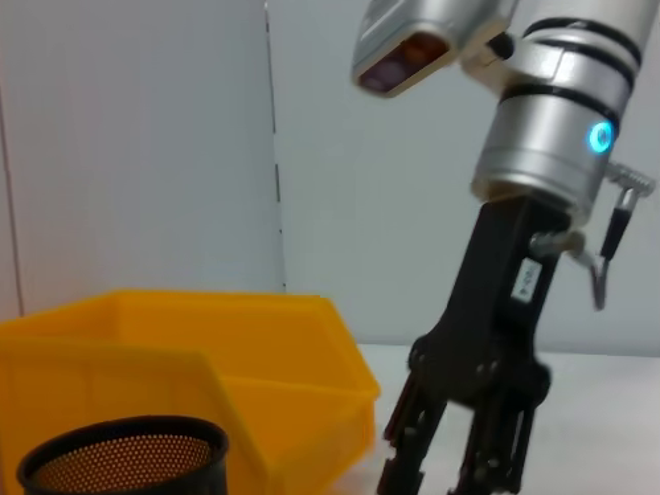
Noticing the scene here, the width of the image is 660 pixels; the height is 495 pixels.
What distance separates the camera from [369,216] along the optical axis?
0.863m

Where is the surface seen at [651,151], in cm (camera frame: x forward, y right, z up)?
(75.4, 29.5, 8.9)

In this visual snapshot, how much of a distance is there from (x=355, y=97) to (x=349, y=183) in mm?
91

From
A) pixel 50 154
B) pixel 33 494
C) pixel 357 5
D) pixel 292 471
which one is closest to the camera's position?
pixel 33 494

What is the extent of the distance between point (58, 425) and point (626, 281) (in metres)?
0.545

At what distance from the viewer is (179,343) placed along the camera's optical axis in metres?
0.575

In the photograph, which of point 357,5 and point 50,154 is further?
point 357,5

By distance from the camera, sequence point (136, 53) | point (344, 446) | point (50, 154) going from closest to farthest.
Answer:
point (344, 446) < point (50, 154) < point (136, 53)

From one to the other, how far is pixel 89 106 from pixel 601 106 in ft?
1.250

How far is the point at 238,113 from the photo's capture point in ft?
2.670

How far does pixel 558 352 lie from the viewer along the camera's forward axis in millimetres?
816

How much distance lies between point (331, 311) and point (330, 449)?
96mm

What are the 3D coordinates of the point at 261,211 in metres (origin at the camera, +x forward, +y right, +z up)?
(0.861, -0.074, 0.039)

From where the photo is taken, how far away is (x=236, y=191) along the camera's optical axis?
0.807 metres

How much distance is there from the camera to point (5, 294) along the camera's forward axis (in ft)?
1.714

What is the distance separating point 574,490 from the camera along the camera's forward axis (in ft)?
1.638

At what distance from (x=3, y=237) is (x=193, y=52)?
290 mm

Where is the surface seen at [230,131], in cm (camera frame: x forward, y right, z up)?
(79.9, -9.9, 11.6)

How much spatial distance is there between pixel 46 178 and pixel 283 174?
1.196ft

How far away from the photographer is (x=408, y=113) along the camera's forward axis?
0.831m

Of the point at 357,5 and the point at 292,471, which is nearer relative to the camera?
the point at 292,471

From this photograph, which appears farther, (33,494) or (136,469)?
(136,469)

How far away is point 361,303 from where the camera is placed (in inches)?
34.72
